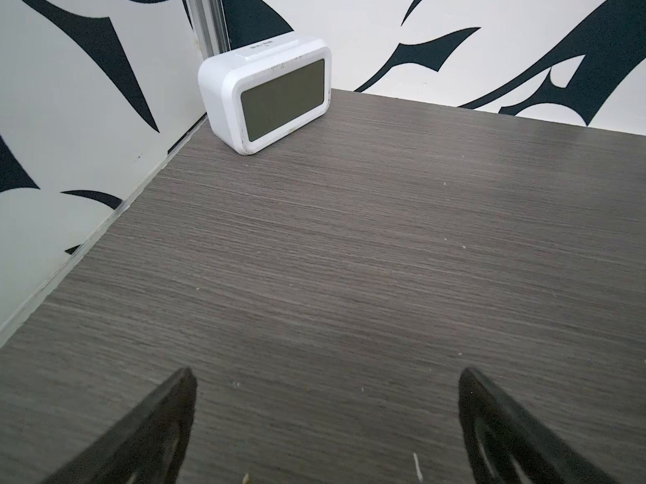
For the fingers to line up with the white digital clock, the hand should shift 0.051 meters to the left.
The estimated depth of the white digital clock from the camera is 0.248 meters.
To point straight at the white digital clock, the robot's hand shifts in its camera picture up.
